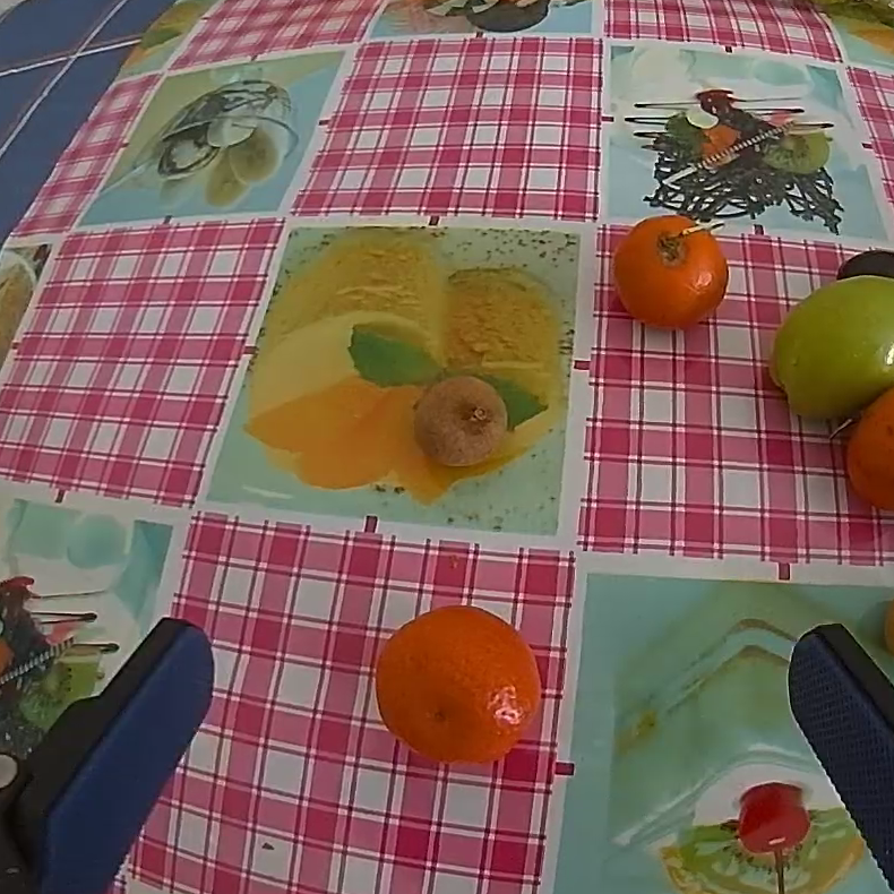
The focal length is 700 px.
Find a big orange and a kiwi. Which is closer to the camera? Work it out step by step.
Big orange: pixel (455, 678), depth ~ 14.9 cm
Kiwi: pixel (461, 417), depth ~ 19.2 cm
Depths: 14.9 < 19.2
Closer to the camera: big orange
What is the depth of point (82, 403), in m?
0.235
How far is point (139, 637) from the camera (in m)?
0.191
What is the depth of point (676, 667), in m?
0.176
